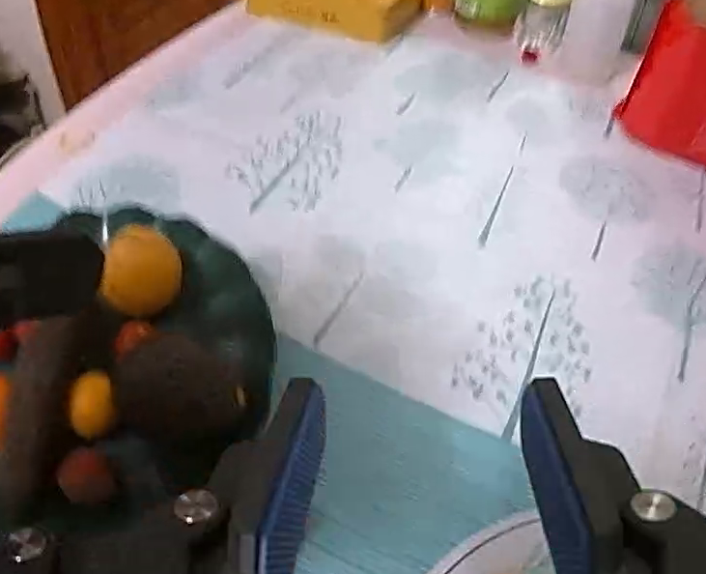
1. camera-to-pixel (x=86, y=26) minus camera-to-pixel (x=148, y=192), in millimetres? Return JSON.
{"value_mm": 705}
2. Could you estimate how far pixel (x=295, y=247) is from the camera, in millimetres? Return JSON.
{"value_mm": 404}
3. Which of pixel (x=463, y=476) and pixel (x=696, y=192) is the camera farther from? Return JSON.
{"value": "pixel (x=696, y=192)"}
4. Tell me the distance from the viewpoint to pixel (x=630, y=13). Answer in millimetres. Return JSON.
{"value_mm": 481}
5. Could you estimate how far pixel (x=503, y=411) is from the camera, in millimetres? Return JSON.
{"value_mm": 331}
